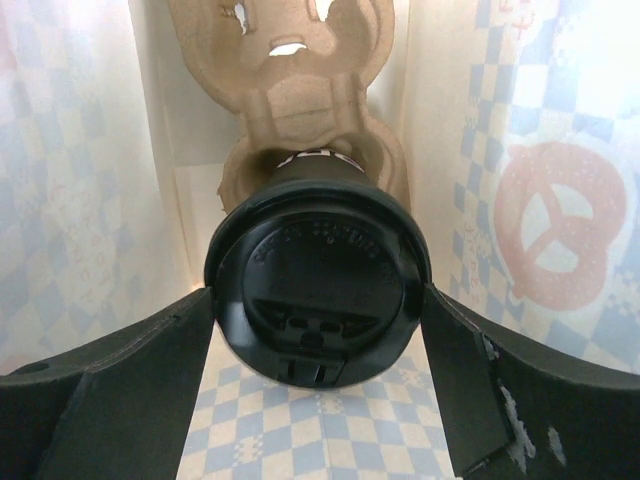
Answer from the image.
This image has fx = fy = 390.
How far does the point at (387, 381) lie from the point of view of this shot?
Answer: Estimated at 19.5 cm.
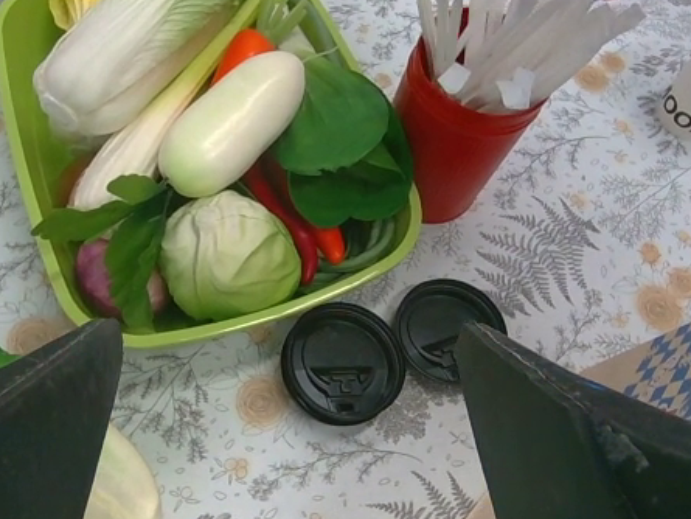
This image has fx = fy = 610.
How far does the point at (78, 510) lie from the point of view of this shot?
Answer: Estimated at 11.8 cm.
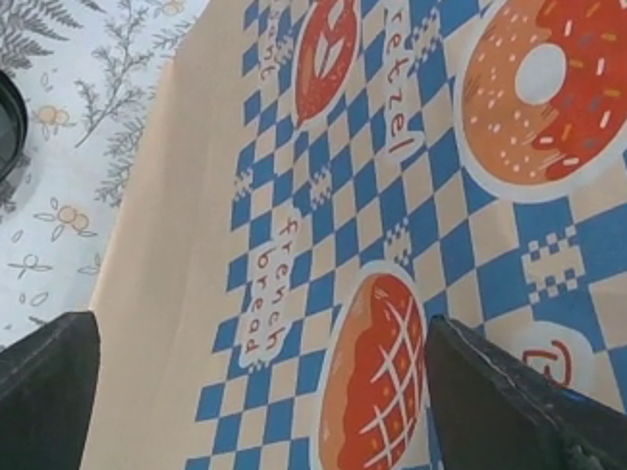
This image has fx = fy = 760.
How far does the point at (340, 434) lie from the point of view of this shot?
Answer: Estimated at 18.3 cm.
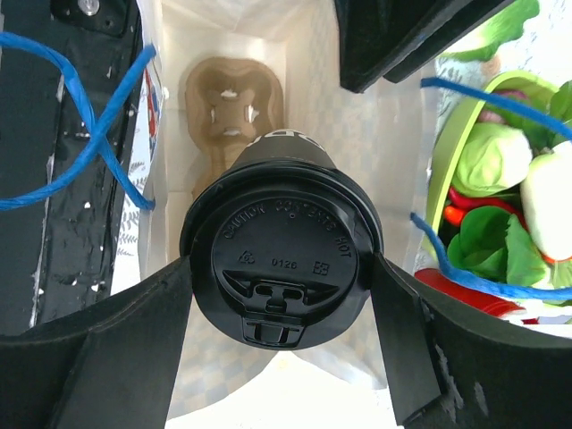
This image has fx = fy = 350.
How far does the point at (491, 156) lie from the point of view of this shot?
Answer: Estimated at 40.6 cm.
